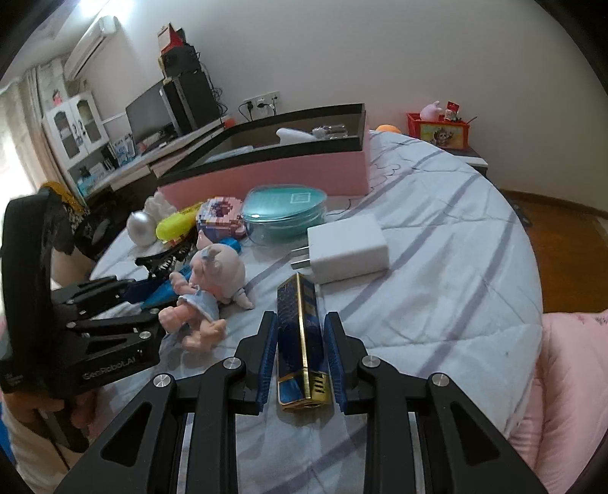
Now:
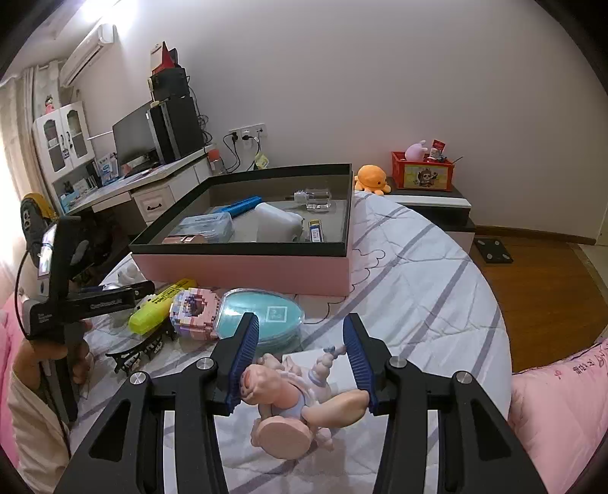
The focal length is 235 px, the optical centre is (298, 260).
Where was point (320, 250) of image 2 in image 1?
[337, 147]
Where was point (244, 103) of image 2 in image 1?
[257, 73]
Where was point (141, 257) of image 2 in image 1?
[168, 188]
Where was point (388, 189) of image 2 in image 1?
hidden
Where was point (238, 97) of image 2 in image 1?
[250, 68]
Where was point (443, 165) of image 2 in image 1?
[458, 125]
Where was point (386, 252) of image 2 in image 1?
[401, 165]
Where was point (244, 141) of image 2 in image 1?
[260, 109]
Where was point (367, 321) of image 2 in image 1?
[387, 209]
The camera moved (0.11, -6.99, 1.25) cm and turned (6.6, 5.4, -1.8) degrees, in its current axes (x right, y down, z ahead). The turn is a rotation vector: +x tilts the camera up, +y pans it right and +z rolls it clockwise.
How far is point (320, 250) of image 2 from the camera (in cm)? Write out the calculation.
Same point in image 1: (337, 147)
Lens distortion: too large to triangulate
Depth ≈ 19.1 cm
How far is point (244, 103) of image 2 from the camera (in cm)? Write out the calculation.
Same point in image 1: (257, 73)
Lens distortion: too large to triangulate
Depth ≈ 113.7 cm
